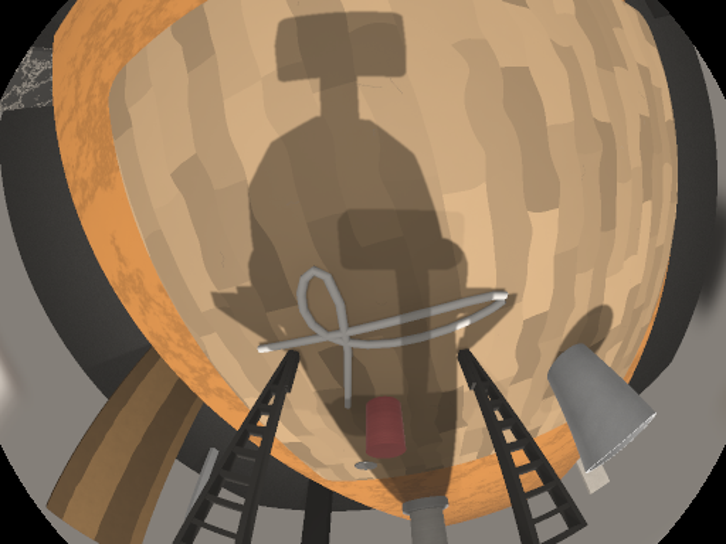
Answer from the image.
| the cup at (593, 404) camera depth | 101 mm. |
| depth reading for the cylinder at (384, 428) | 139 mm. |
| the coin at (366, 465) depth (from camera) | 219 mm. |
| camera depth of pixel (108, 172) | 95 mm. |
| viewer distance to pixel (305, 390) | 162 mm. |
